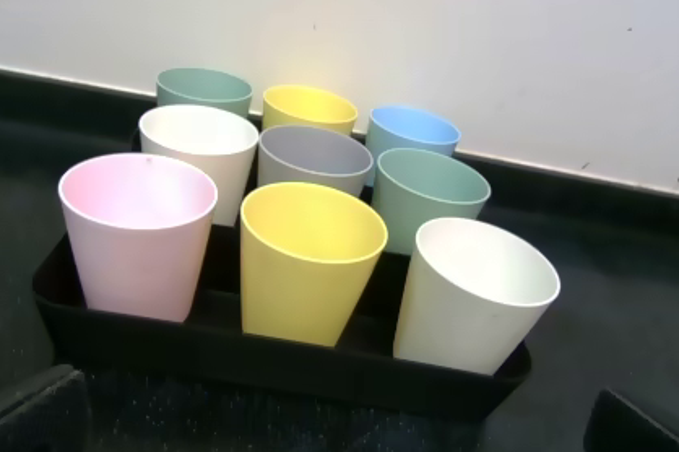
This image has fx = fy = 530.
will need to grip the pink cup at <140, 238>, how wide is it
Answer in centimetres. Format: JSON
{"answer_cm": 6.6}

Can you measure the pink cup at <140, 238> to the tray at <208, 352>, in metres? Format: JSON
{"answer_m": 0.069}

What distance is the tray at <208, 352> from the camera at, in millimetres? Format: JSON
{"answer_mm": 269}

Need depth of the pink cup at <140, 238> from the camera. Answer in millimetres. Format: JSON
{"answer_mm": 241}

